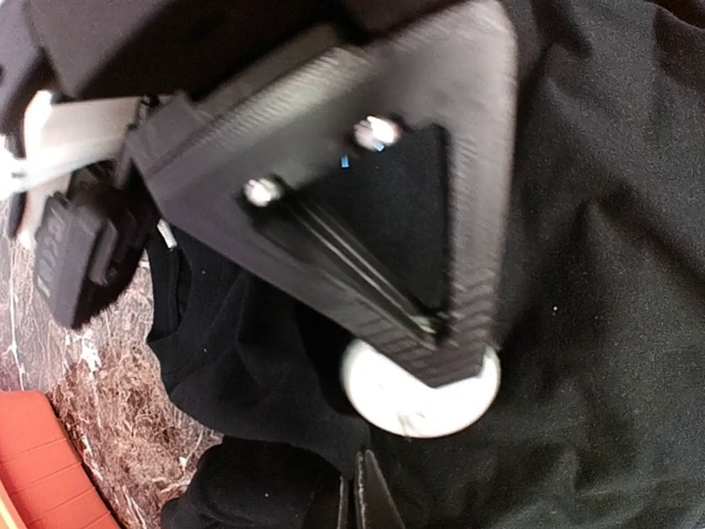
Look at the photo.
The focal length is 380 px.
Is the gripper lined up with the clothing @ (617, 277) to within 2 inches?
No.
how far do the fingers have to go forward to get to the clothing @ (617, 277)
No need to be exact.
Approximately 0.04 meters.
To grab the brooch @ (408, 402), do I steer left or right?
Right.
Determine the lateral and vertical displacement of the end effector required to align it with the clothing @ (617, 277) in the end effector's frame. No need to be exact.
0.10 meters right; 0.04 meters up.
